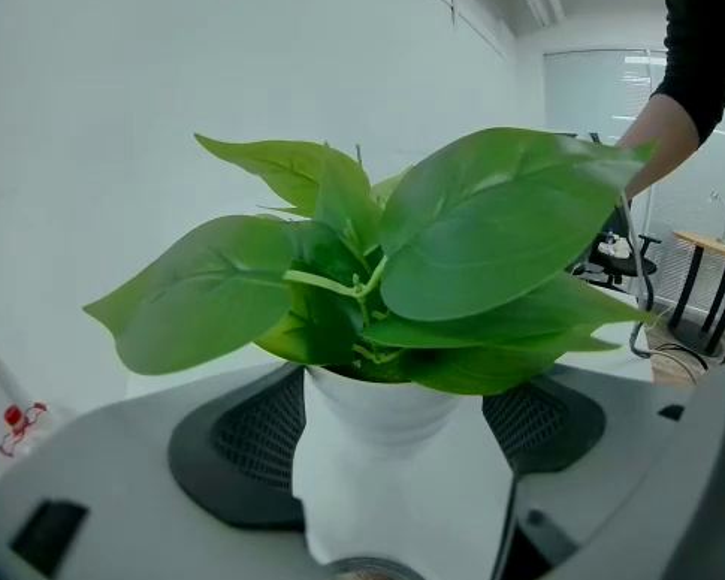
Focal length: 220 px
The distance from the camera to pixel (498, 105) is 1.239 metres.
Of pixel (387, 171) and pixel (349, 139), the one with the larger depth is pixel (387, 171).
The picture puts pixel (432, 47) at a depth of 0.749 metres.
The straight-line distance between pixel (349, 139) and pixel (498, 105) is 1.533 metres.
The range from the camera to pixel (377, 85) is 0.708 metres.
